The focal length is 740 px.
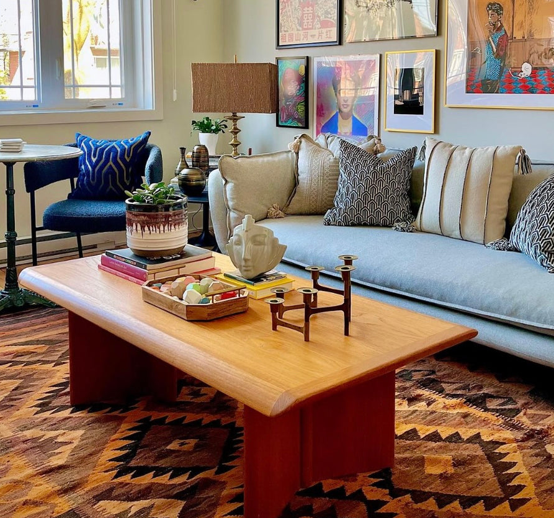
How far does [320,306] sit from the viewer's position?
7.29ft

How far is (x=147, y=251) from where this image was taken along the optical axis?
2462 mm

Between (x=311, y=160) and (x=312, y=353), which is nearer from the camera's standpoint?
(x=312, y=353)

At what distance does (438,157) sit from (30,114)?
245cm

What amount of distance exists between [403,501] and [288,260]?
159 centimetres

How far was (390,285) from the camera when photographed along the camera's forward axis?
9.86 ft

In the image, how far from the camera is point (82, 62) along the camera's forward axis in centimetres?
474

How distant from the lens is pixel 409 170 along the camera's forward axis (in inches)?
139

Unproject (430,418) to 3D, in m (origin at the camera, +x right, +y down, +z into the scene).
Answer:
(0.51, 0.53, 2.50)

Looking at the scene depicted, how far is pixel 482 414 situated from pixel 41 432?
1458 millimetres

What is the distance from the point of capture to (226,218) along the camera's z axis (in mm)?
3705

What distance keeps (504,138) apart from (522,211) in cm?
76

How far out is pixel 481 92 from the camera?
3674 millimetres

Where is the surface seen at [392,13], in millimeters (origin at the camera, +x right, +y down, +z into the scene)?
(630, -1339, 4064)

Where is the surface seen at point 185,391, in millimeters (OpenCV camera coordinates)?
(-334, 480, 2700)

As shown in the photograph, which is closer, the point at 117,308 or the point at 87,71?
the point at 117,308

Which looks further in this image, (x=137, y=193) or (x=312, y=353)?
(x=137, y=193)

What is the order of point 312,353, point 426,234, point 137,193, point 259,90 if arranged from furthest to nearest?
point 259,90 → point 426,234 → point 137,193 → point 312,353

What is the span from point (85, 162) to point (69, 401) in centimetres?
185

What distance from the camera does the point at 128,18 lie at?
491 cm

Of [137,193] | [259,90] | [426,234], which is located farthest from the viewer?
[259,90]

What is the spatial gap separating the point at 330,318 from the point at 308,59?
9.34ft

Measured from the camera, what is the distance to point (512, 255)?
2971 millimetres
